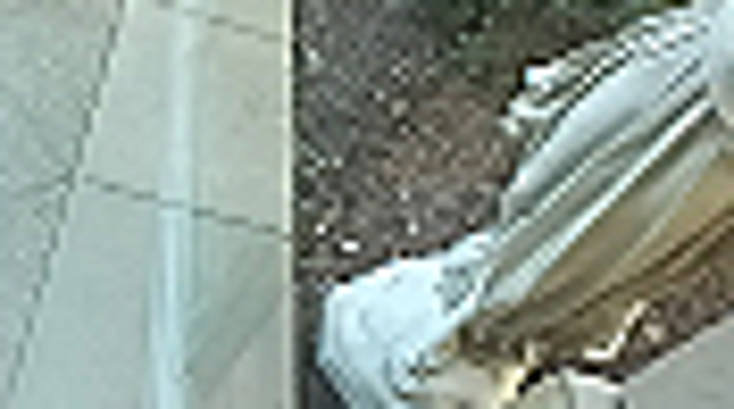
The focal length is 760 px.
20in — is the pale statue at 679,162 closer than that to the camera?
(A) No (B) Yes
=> A
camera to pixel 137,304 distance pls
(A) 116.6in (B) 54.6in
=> B
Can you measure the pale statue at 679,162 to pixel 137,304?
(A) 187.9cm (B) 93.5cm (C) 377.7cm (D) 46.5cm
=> B
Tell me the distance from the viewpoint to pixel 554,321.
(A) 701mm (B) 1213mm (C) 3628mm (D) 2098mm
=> B
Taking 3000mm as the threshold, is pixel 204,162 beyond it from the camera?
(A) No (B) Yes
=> A
